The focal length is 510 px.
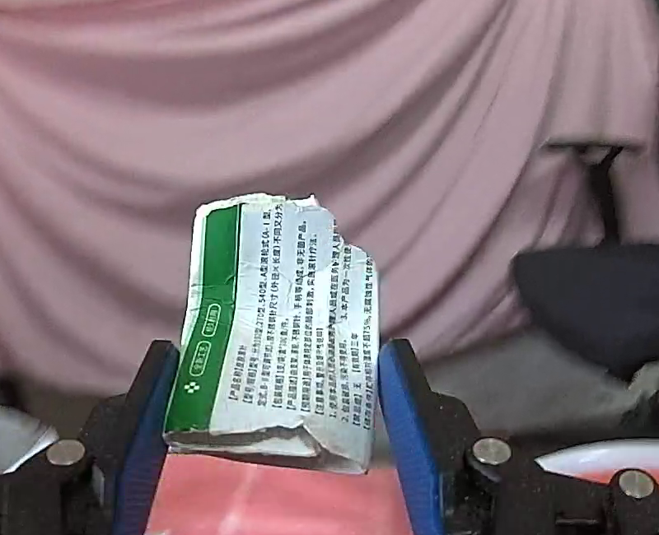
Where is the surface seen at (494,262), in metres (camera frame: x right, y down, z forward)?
(0.351, -0.006, 1.035)

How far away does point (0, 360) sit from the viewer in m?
1.113

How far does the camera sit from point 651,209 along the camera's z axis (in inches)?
37.37

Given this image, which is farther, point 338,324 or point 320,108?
point 320,108

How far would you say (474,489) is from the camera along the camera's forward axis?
0.246 feet

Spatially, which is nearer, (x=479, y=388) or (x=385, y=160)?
(x=385, y=160)

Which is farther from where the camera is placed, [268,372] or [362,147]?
[362,147]

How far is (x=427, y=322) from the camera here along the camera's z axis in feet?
3.514

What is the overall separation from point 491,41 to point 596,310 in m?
0.659

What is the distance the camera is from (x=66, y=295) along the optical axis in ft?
3.611

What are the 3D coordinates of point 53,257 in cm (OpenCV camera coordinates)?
(-65.8, -1.6, 108.4)

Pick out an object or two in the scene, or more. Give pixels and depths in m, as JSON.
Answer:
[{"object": "torn white-green carton", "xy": [274, 330], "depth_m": 0.118}]

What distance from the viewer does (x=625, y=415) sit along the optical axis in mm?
1129

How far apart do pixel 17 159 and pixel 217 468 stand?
1.026 m

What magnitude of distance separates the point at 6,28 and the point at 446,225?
1.178 metres

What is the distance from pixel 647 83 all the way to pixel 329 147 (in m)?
0.749

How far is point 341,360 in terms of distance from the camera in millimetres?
118

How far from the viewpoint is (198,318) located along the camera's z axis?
0.118 meters
